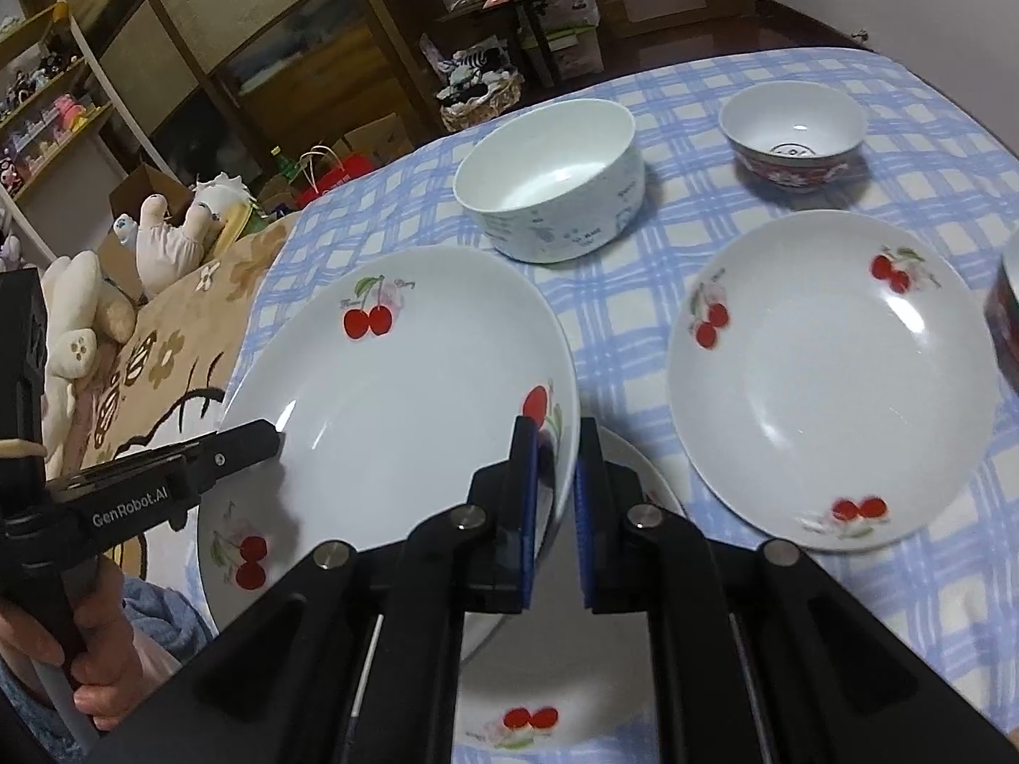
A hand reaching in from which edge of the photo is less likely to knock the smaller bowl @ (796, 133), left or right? Left.
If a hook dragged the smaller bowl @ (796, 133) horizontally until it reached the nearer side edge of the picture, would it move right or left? Right.
